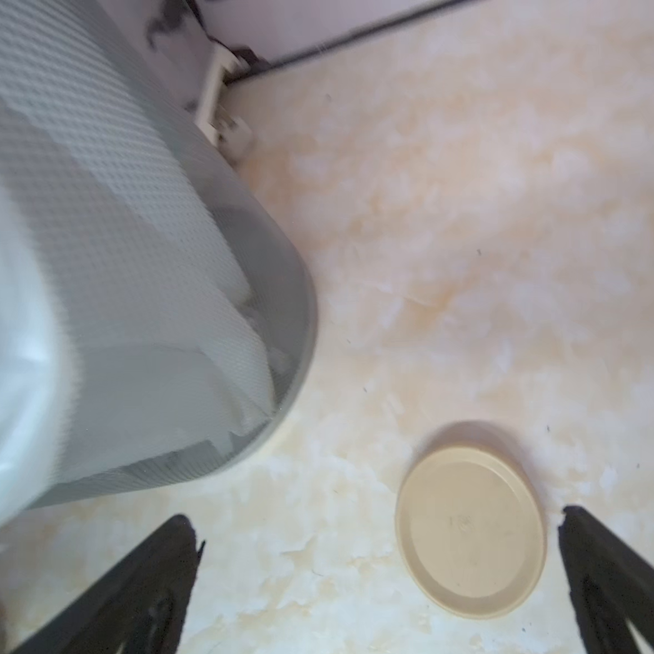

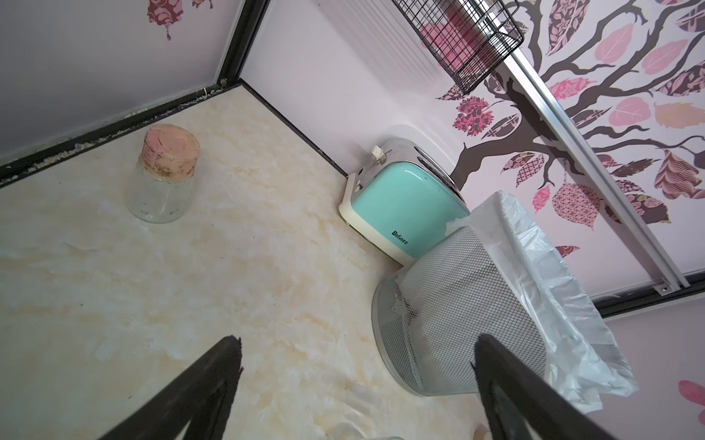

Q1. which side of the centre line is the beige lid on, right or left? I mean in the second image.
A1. left

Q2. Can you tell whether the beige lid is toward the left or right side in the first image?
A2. right

